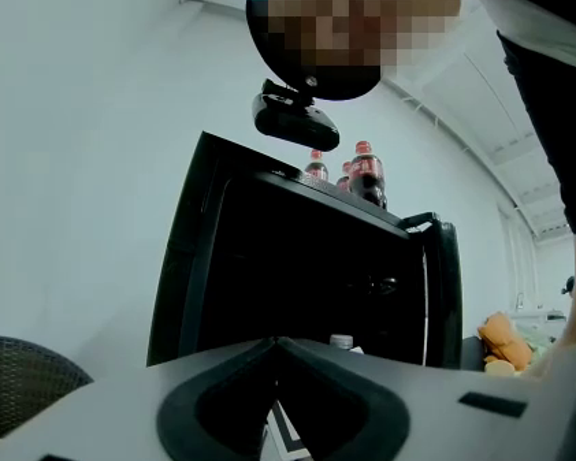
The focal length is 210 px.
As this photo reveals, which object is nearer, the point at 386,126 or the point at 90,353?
the point at 90,353

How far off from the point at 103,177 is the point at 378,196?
86.8 centimetres

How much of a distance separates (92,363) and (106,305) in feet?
0.688

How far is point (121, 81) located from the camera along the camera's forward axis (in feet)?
2.143

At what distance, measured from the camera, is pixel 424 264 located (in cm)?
30.7

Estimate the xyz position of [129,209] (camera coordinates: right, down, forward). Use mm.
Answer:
(-553, -76, 600)

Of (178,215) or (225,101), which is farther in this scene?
(225,101)

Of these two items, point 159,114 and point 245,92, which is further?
point 245,92

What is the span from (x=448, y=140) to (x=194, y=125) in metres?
2.477

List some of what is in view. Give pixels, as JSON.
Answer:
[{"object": "dark fridge", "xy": [294, 285]}]

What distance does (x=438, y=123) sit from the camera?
1.807 m

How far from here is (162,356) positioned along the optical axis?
119 mm

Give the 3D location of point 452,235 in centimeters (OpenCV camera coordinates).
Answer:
(26.8, 0.8, 29.2)

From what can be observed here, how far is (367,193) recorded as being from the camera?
32.1cm

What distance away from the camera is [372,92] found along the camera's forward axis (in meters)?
1.436

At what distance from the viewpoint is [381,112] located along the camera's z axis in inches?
54.51

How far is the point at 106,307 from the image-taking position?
1.638ft

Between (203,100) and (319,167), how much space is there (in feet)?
2.415
